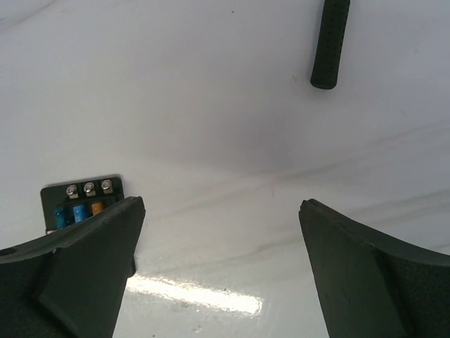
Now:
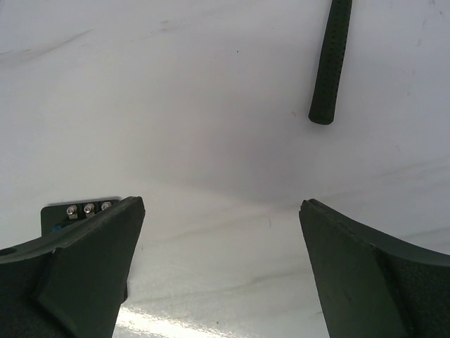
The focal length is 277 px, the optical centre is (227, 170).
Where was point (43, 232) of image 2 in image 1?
[46, 214]
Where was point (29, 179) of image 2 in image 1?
[23, 161]
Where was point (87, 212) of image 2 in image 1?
[87, 191]
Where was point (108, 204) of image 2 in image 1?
[108, 182]
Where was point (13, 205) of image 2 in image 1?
[10, 187]
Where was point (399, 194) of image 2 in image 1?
[402, 159]
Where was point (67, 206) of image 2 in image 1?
[67, 186]
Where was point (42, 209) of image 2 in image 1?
[41, 190]
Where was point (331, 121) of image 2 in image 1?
[334, 85]
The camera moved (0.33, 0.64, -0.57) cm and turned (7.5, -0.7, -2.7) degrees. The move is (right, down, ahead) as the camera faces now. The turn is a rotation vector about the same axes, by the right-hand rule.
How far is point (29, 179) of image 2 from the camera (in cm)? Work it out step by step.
Same point in image 1: (23, 161)
Lens distortion: small
Corrected for the turn = (23, 161) rotated by (-7.5, 0.7, 2.7) degrees = (28, 188)
Shift in y = 188 - 179 = 9 px, too small to triangulate
Estimated depth ≈ 24.3 cm
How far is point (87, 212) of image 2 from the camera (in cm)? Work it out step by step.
Same point in image 1: (87, 191)
Lens distortion: small
Corrected for the turn = (87, 191) rotated by (-7.5, 0.7, 2.7) degrees = (87, 221)
Shift in y = 221 - 212 = 9 px, too small to triangulate
Estimated depth ≈ 23.0 cm
